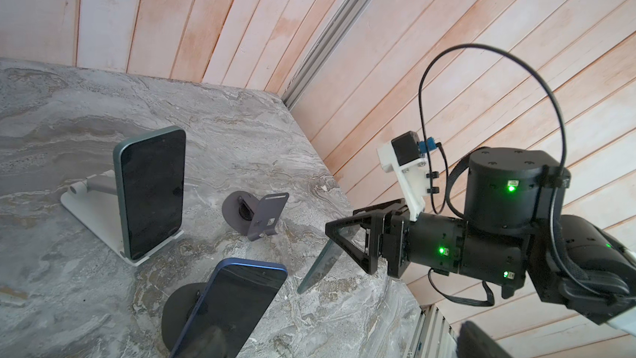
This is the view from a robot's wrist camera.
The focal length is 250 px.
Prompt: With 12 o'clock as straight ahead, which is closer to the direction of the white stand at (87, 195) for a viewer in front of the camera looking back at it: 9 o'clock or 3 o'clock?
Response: 3 o'clock.

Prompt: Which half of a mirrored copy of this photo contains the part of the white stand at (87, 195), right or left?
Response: Right.

